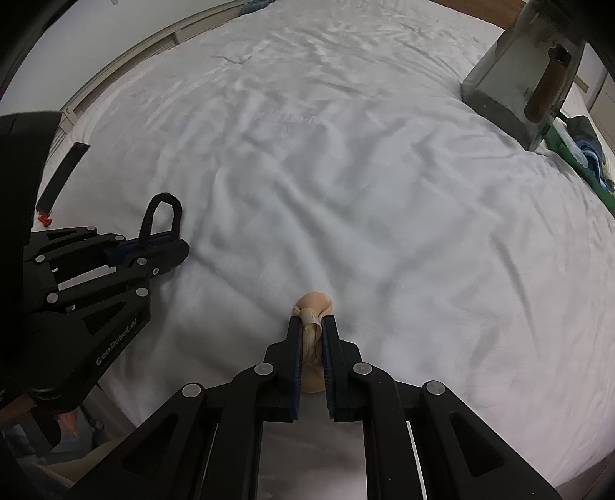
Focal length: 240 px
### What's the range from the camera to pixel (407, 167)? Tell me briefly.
0.211 metres, roughly.

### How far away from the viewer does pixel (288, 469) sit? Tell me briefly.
Maybe 0.118 metres.

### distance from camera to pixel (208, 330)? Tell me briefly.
About 0.154 metres.

